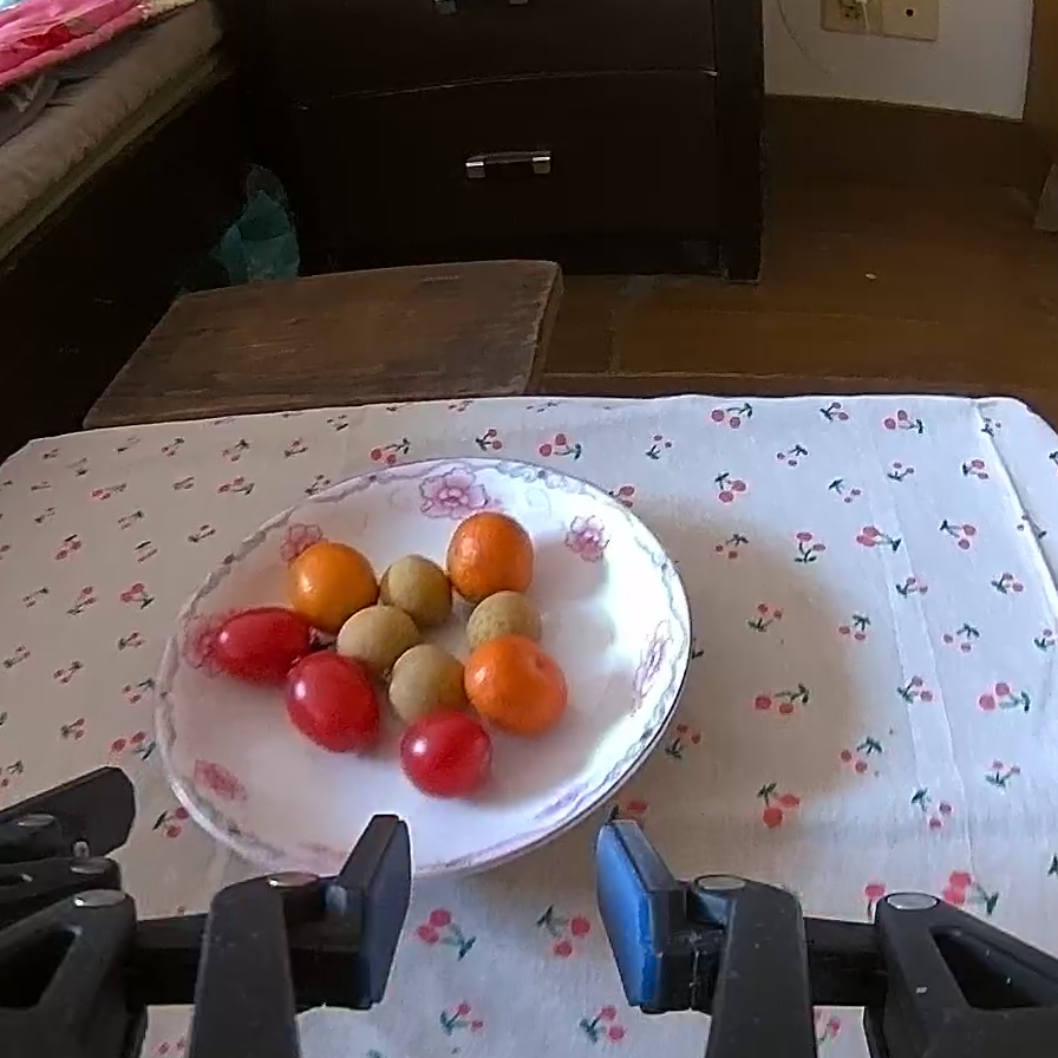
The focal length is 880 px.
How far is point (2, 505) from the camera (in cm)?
44.4
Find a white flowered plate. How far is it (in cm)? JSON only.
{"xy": [291, 803], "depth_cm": 28.0}
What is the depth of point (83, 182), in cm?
60.9
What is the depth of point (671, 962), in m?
0.096
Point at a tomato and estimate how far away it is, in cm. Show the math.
Location: (442, 750)
Edges: (400, 752), (490, 752)
Size in pixels = 490 - 400 = 90 px
True size ~ 2.8 cm
Depth = focal length * true size / size in pixels = 880 * 2.8 / 90 = 27.4 cm
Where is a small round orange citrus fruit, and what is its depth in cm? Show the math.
Location: (330, 579)
Edges: (296, 611), (364, 556)
Size in pixels = sqrt((364 - 296)**2 + (611 - 556)**2) = 87 px
True size ~ 3.2 cm
Depth = focal length * true size / size in pixels = 880 * 3.2 / 87 = 32.4 cm
